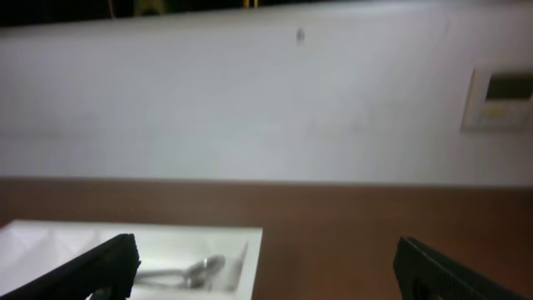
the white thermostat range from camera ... 550 millimeters.
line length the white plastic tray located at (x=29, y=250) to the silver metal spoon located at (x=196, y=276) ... 260 millimeters.
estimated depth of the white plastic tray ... 401 millimeters.
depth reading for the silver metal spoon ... 378 millimeters.
